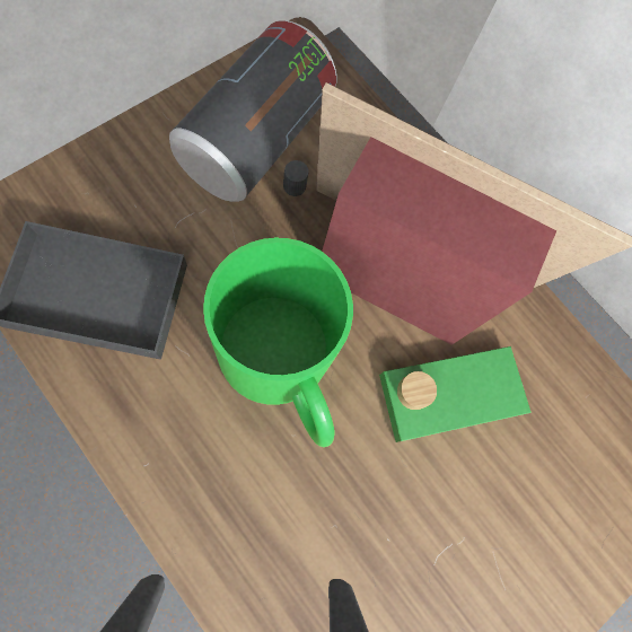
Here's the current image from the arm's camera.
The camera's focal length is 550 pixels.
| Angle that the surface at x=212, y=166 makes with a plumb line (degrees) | 0 |
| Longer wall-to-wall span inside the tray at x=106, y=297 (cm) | 10.6 |
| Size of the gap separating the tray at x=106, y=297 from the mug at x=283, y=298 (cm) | 3.5 |
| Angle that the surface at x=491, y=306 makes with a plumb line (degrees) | 0 |
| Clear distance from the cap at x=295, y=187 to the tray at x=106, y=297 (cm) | 9.4 |
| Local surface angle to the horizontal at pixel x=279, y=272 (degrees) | 90 |
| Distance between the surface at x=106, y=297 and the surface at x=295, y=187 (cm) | 15.6 |
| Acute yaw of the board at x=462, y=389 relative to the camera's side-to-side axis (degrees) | 12 |
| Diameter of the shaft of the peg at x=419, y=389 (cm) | 2.4 |
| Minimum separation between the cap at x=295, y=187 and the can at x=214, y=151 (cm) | 0.7 |
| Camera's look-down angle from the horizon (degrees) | 73 |
